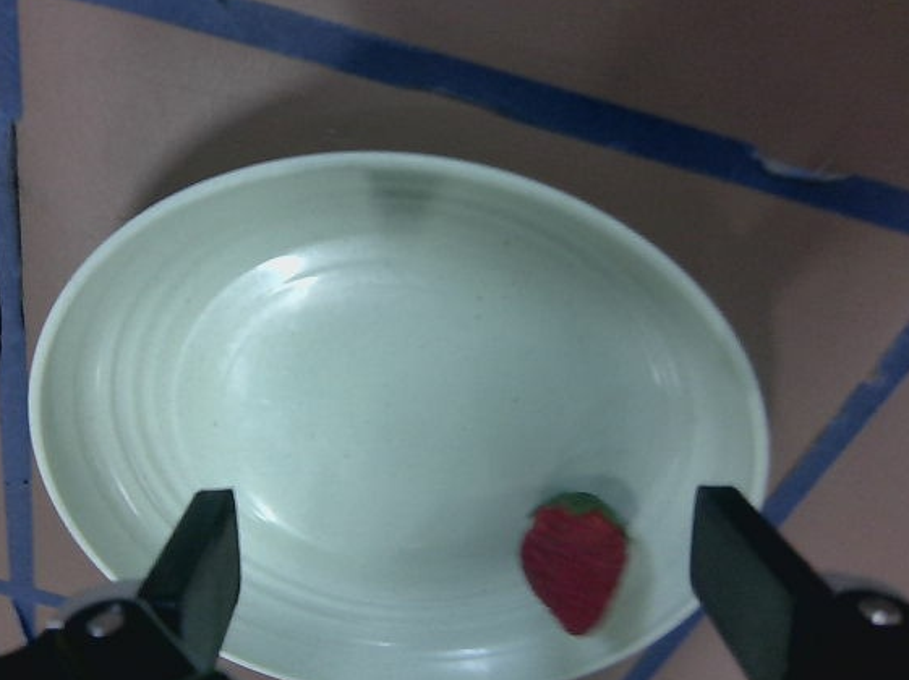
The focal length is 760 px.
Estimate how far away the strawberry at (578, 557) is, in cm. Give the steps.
Actual size ≈ 3.4 cm
Edge pixels: (537, 508), (611, 596)
Size in the image = √((611 − 537)² + (596 − 508)²) = 115 px
Distance from the camera = focal length × actual size ÷ size in the image = 760 × 3.4 ÷ 115 = 22.5 cm
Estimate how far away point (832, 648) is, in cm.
9.2
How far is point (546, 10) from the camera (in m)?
0.158
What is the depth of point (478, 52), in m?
0.164
